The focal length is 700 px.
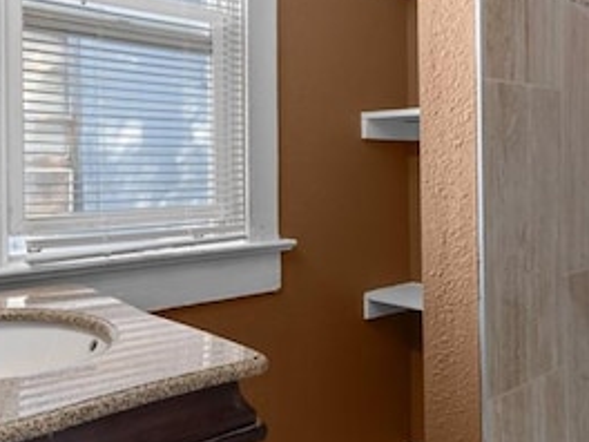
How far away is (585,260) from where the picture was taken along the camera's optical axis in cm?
158

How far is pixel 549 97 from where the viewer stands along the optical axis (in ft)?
4.68

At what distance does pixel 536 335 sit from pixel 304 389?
3.27ft

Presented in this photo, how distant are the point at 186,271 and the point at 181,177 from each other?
0.26 m

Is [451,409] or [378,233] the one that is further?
[378,233]

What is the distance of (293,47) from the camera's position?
2149mm

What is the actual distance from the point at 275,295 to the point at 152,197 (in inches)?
19.4

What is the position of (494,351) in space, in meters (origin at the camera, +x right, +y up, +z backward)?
(0.38, -0.25, -1.32)

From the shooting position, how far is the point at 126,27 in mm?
1858

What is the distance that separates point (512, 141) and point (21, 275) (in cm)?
113

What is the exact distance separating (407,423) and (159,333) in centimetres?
163

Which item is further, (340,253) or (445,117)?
(340,253)

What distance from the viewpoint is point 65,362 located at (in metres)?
1.37

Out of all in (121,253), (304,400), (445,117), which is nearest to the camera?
(445,117)

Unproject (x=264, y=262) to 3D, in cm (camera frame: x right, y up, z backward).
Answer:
(-8, -12, -211)

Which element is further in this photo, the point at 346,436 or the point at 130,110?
the point at 346,436

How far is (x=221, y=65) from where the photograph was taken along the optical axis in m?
2.03

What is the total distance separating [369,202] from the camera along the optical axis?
2413 mm

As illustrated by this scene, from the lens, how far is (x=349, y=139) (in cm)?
233

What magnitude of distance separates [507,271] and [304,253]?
98cm

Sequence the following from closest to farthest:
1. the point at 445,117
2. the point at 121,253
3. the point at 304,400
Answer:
the point at 445,117 < the point at 121,253 < the point at 304,400

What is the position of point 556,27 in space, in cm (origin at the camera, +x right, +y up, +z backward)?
(57, 42, -144)

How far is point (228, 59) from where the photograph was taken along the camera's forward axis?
6.70ft
